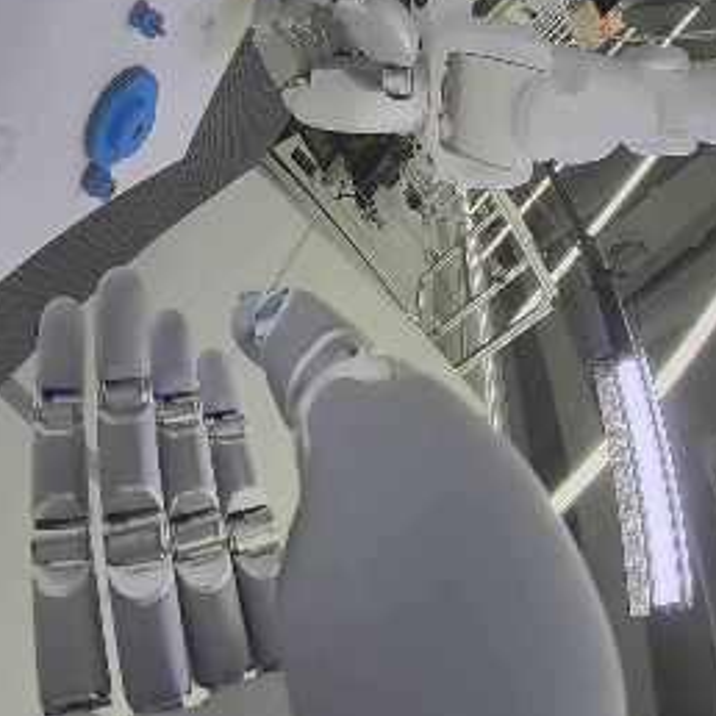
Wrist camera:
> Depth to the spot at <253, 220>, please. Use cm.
104 centimetres
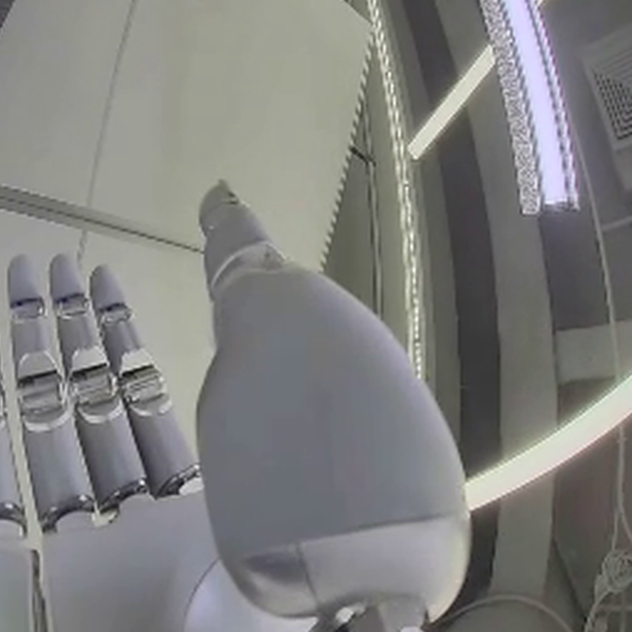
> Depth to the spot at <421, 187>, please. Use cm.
194 centimetres
